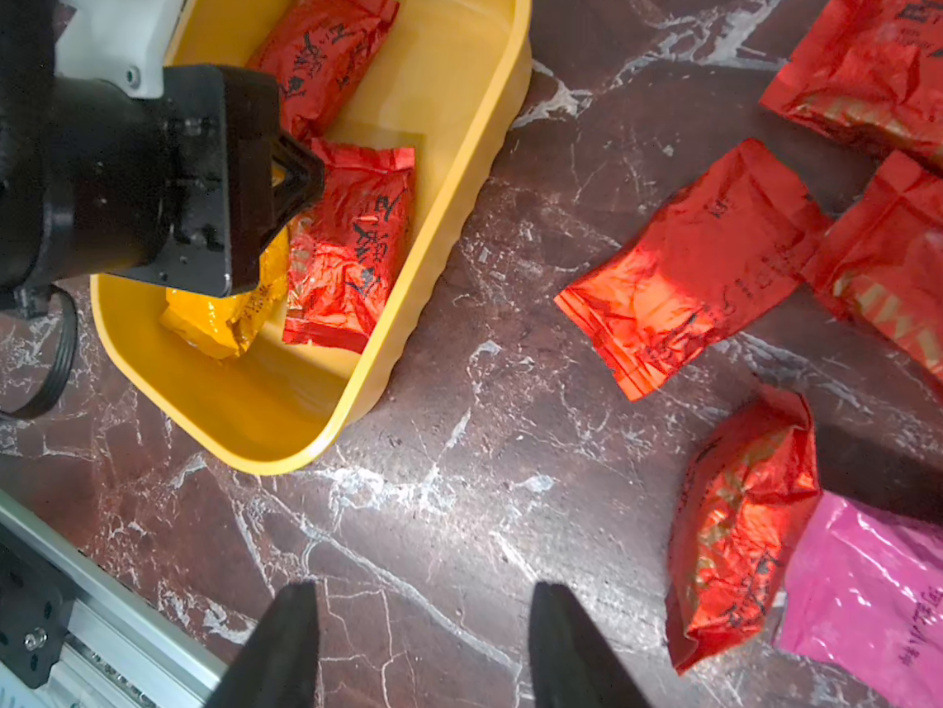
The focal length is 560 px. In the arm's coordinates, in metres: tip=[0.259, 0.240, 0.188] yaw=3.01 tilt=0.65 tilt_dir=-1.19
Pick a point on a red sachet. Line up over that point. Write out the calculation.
Red sachet: pixel (926, 72)
Spot straight below the gripper: (558, 446)
Offset right in the image ≈ 0.130 m
Offset up in the image ≈ 0.130 m
Image right, in the arm's axes = (cos(yaw), sin(yaw)) = (cos(3.01), sin(3.01)) = (-0.991, 0.131)
Image up, in the arm's axes = (-sin(yaw), cos(yaw)) = (-0.131, -0.991)
Move = offset right × image right + offset up × image up = 0.130 × (-0.991, 0.131) + 0.130 × (-0.131, -0.991) = (-0.146, -0.112) m
Goal = tip + move = (0.259, 0.240) + (-0.146, -0.112) = (0.113, 0.128) m
Distance to move = √((-0.146)² + (-0.112)²) = 0.184 m
Already lined up (within 0.02 m)? 0.184 ≥ 0.02, so no
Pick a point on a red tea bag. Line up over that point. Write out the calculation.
Red tea bag: pixel (712, 265)
Spot straight below the gripper: (558, 446)
Offset right in the image ≈ 0.063 m
Offset up in the image ≈ 0.073 m
Image right, in the arm's axes = (cos(yaw), sin(yaw)) = (cos(3.01), sin(3.01)) = (-0.991, 0.131)
Image up, in the arm's axes = (-sin(yaw), cos(yaw)) = (-0.131, -0.991)
Move = offset right × image right + offset up × image up = 0.063 × (-0.991, 0.131) + 0.073 × (-0.131, -0.991) = (-0.072, -0.064) m
Goal = tip + move = (0.259, 0.240) + (-0.072, -0.064) = (0.187, 0.176) m
Distance to move = √((-0.072)² + (-0.064)²) = 0.096 m
Already lined up (within 0.02 m)? 0.096 ≥ 0.02, so no
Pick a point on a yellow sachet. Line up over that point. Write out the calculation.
Yellow sachet: pixel (216, 324)
Spot straight below the gripper: (558, 446)
Offset right in the image ≈ -0.164 m
Offset up in the image ≈ 0.054 m
Image right, in the arm's axes = (cos(yaw), sin(yaw)) = (cos(3.01), sin(3.01)) = (-0.991, 0.131)
Image up, in the arm's axes = (-sin(yaw), cos(yaw)) = (-0.131, -0.991)
Move = offset right × image right + offset up × image up = -0.164 × (-0.991, 0.131) + 0.054 × (-0.131, -0.991) = (0.155, -0.075) m
Goal = tip + move = (0.259, 0.240) + (0.155, -0.075) = (0.414, 0.165) m
Distance to move = √(0.155² + (-0.075)²) = 0.172 m
Already lined up (within 0.02 m)? 0.172 ≥ 0.02, so no
